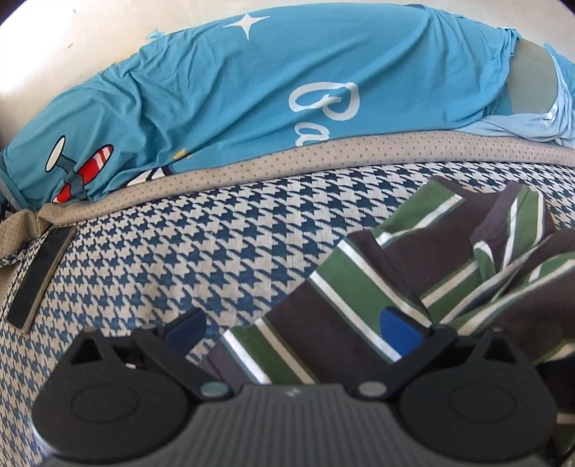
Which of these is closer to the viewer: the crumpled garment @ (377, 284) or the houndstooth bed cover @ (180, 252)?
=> It looks like the crumpled garment is nearer.
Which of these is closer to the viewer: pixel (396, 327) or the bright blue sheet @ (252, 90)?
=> It looks like pixel (396, 327) is nearer.
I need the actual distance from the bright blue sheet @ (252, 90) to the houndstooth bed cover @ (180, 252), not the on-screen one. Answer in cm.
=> ~18.6 cm
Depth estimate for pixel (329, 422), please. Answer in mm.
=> Looks like 48 mm.
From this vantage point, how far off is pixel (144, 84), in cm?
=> Somewhere near 23.6 cm.
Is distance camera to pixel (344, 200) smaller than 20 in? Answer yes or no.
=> Yes
